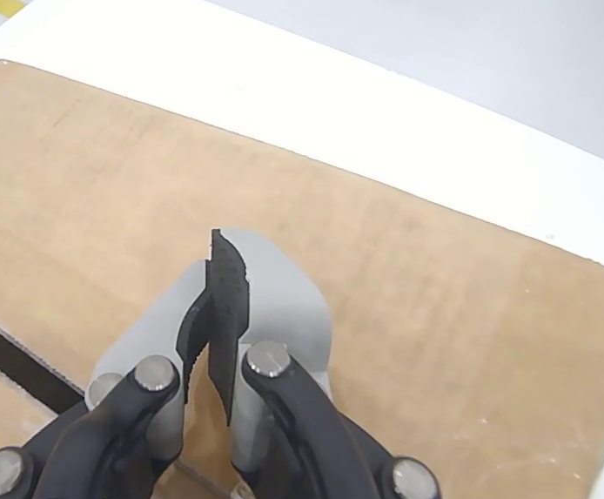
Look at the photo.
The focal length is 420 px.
- camera to the spot at pixel column 313, row 323 distance pls
Use m. Answer in a sentence.
- It's 0.096 m away.
- The spot at pixel column 321, row 475 nearer to the lens than the spot at pixel column 184, row 175?
- Yes.
- Along the camera's viewing axis, how much farther is the spot at pixel column 497, row 178 than the spot at pixel column 506, row 231 in m? Answer in a sentence.
- It's 0.204 m farther away.
- What depth would a depth sensor at the camera report for the spot at pixel column 600, row 30 in m? Answer in a sentence.
- That's 1.309 m.
- Depth of the spot at pixel column 352, row 194 from the viewer in m? Answer in a sentence.
- It's roughly 0.159 m from the lens.
